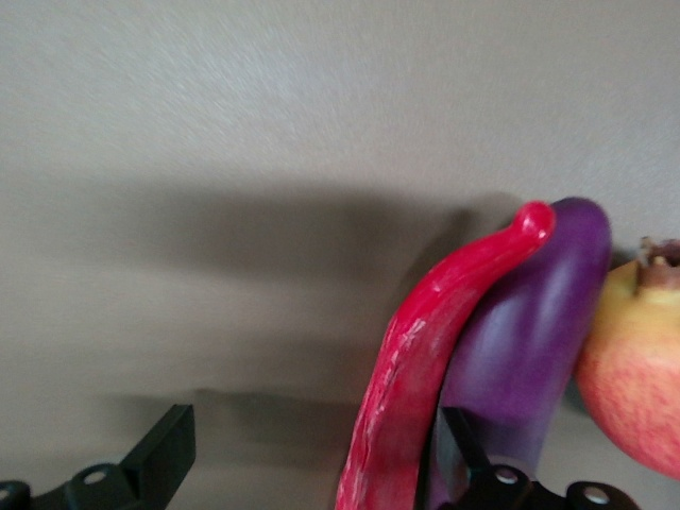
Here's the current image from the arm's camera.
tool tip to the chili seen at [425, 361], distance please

2 inches.

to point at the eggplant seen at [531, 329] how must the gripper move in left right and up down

Right by 3 inches, up by 2 inches.

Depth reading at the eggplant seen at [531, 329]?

5 inches.

